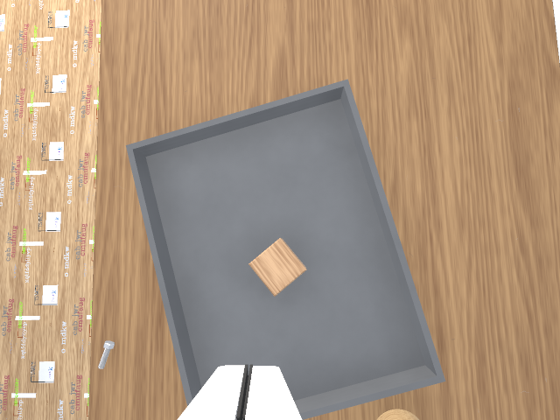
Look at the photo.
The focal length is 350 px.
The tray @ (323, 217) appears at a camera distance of 14.6in.
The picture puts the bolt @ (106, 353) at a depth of 14.4in.
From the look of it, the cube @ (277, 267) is 13.0in from the camera.
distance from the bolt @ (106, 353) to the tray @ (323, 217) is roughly 10.6in
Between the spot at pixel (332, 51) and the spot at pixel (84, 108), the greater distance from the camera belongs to the spot at pixel (84, 108).
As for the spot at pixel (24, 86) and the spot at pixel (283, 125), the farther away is the spot at pixel (24, 86).
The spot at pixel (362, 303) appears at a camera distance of 14.1in.
